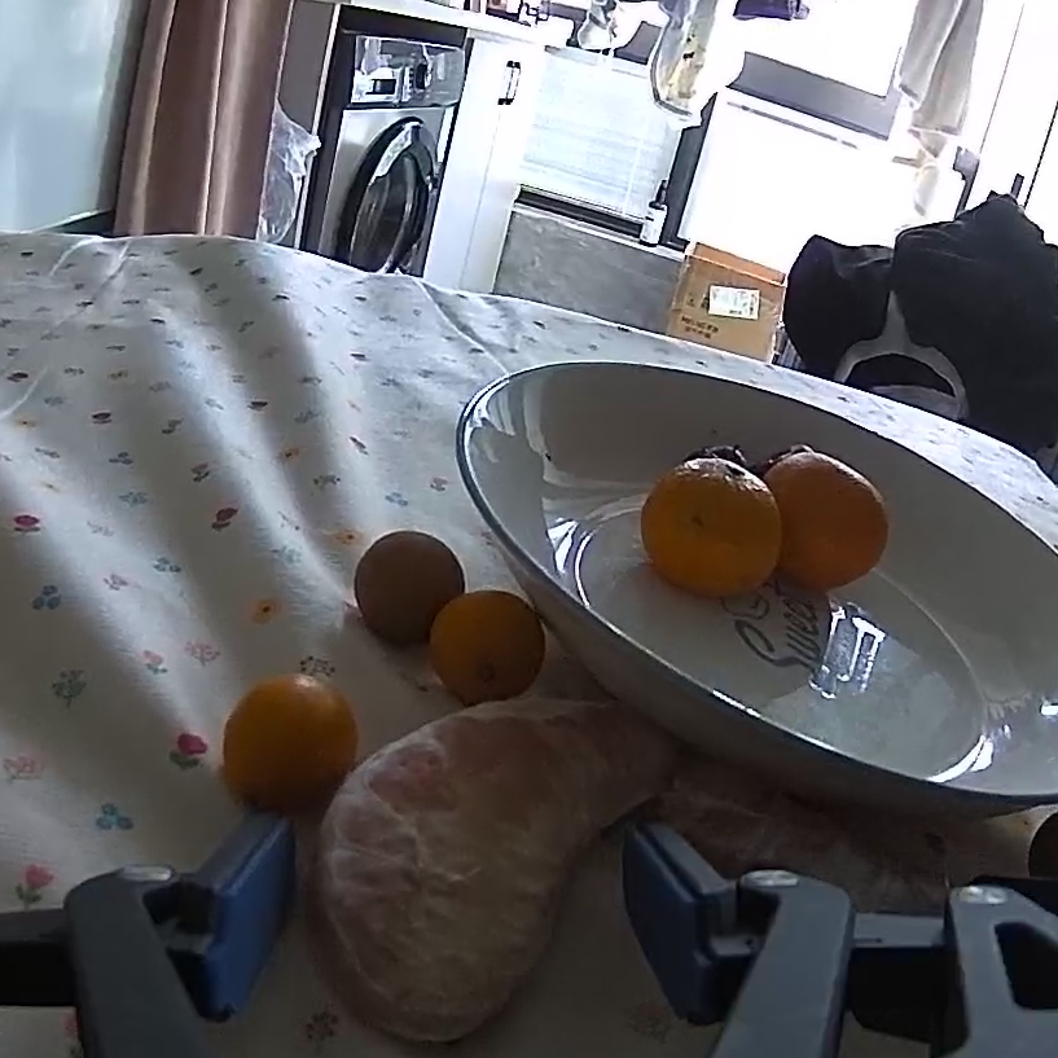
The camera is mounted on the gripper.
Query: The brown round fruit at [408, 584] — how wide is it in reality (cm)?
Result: 2.2 cm.
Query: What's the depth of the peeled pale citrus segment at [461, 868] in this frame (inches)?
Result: 6.0 in.
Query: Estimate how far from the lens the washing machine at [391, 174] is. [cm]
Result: 174.6 cm.
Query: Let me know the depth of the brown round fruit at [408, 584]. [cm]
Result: 22.0 cm.
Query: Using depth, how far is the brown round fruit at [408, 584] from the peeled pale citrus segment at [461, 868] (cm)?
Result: 8.4 cm.
